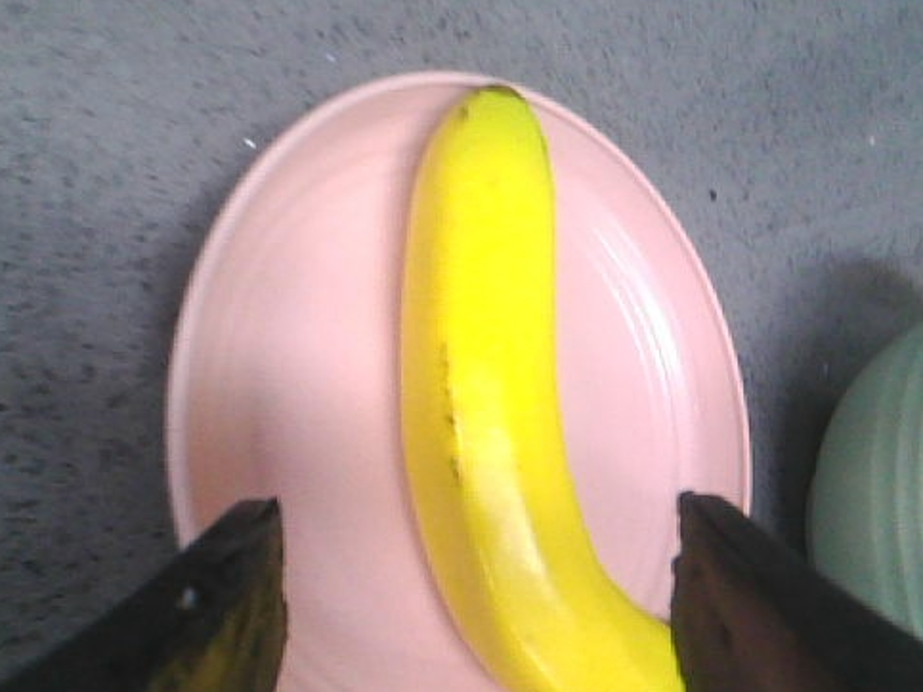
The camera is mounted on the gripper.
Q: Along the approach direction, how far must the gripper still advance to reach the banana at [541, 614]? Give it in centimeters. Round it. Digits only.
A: 9
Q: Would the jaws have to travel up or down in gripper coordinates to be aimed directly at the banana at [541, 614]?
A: down
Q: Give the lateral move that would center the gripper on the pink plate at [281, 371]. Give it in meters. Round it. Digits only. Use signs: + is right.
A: -0.05
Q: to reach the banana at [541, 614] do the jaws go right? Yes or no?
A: yes
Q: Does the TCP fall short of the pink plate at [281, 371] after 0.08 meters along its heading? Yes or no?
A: yes
